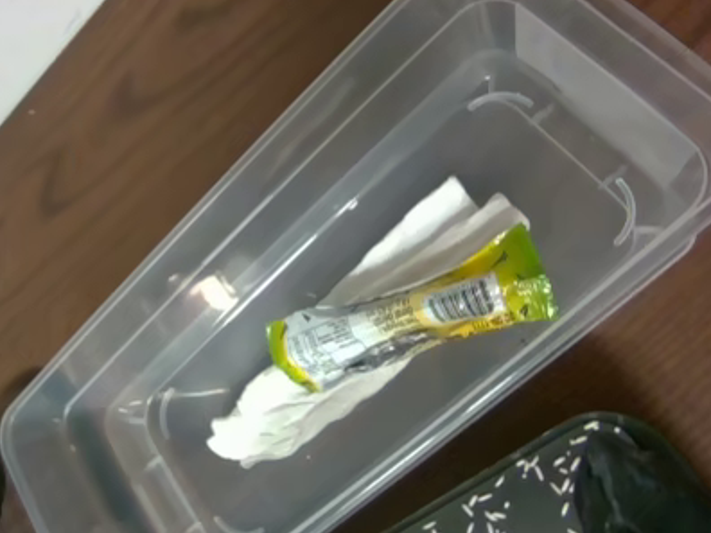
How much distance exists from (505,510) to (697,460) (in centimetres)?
8.4

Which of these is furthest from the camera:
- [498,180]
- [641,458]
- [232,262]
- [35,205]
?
[35,205]

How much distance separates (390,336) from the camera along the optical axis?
0.261 metres

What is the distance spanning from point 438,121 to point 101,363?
0.240m

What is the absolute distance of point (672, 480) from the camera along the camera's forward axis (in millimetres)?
80

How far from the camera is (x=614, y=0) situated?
0.965 ft

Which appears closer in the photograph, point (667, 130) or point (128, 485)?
point (667, 130)

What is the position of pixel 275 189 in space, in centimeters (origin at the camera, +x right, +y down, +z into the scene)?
(-4.5, -4.3, 32.1)

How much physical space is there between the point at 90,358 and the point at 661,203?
30.6cm

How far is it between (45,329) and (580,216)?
348 millimetres

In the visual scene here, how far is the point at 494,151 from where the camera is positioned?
31.0cm

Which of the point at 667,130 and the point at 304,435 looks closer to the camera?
the point at 667,130

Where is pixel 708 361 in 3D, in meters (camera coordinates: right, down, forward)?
(0.152, 0.041, 0.272)

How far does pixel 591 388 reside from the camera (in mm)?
285

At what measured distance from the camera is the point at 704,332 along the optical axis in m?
0.274

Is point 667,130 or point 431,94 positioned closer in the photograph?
point 667,130

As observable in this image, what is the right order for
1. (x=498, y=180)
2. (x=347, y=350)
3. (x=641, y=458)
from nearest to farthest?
(x=641, y=458)
(x=347, y=350)
(x=498, y=180)

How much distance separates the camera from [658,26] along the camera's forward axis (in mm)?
291

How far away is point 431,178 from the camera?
319mm

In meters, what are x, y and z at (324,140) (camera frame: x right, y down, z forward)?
(-0.018, -0.068, 0.315)

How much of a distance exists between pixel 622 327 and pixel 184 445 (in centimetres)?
25.1

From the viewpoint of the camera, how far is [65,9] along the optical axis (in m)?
0.386

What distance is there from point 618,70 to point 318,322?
7.19 inches
